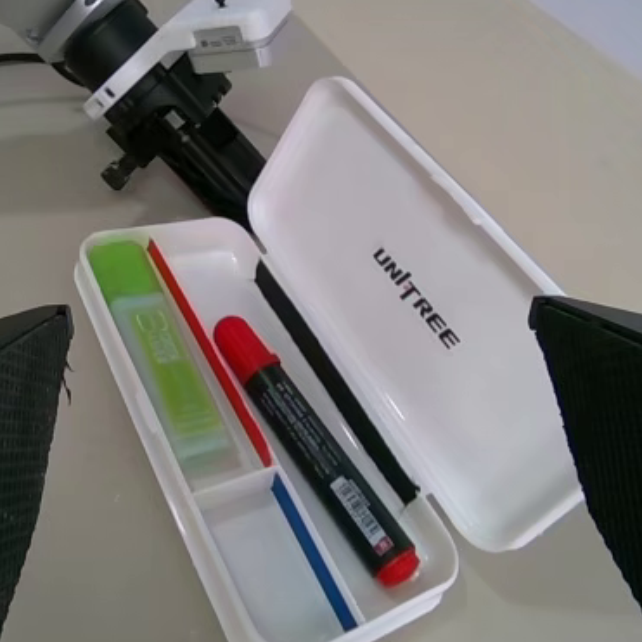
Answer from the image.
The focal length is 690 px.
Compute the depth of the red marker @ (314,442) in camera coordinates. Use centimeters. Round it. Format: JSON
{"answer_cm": 27}
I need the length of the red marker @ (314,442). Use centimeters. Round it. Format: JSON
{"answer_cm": 13}
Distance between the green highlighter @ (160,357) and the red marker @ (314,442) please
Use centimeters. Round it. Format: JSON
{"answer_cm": 7}
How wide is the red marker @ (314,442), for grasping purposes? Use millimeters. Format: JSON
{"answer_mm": 18}
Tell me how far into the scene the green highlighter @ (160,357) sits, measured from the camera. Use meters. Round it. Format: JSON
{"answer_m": 0.28}
